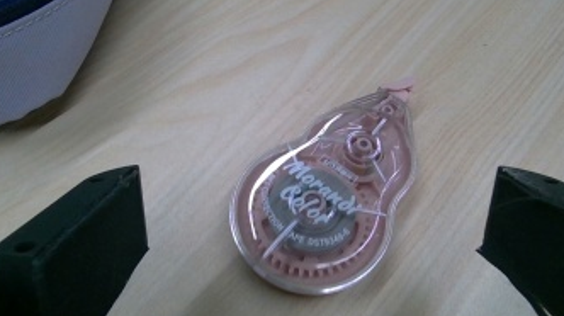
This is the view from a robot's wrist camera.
Determine the physical width of the pink correction tape dispenser. A rough figure will do. That'd be about 7 cm.
